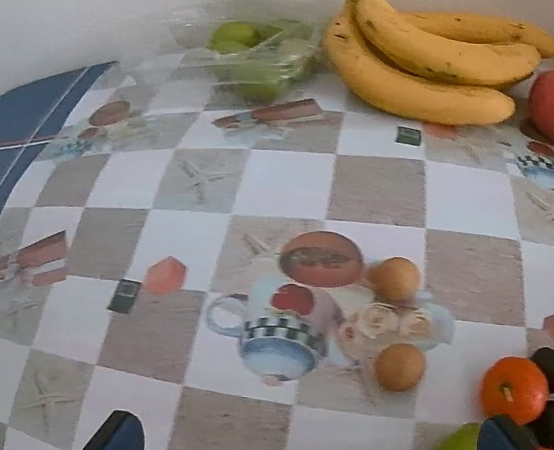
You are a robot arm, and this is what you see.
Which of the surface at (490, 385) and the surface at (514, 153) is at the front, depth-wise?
the surface at (490, 385)

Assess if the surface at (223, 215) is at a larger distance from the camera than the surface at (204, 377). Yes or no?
yes

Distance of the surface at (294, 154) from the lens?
12.0 inches

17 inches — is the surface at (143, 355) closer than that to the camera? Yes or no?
yes

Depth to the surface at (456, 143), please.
11.5 inches

